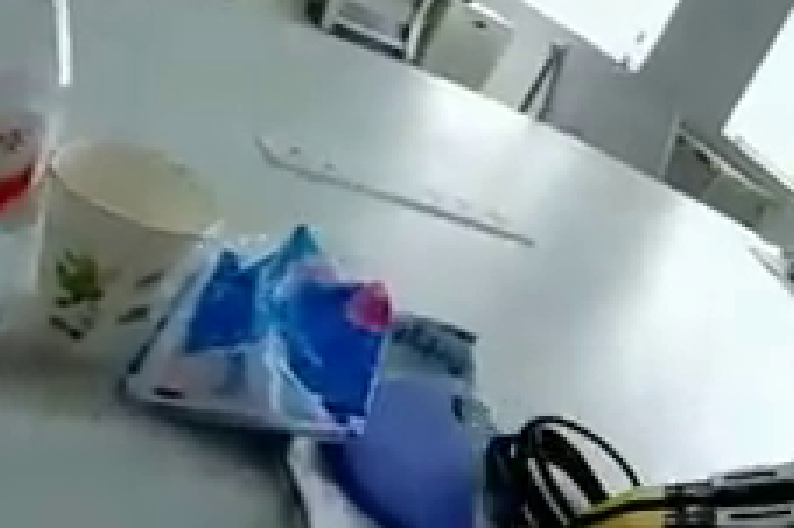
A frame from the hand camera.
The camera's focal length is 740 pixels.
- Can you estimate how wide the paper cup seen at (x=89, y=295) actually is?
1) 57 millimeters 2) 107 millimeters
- 1) 57 millimeters
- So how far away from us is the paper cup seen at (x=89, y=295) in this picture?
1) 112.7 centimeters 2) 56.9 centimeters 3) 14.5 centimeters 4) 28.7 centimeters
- 4) 28.7 centimeters
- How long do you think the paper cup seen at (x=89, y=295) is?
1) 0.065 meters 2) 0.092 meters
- 2) 0.092 meters
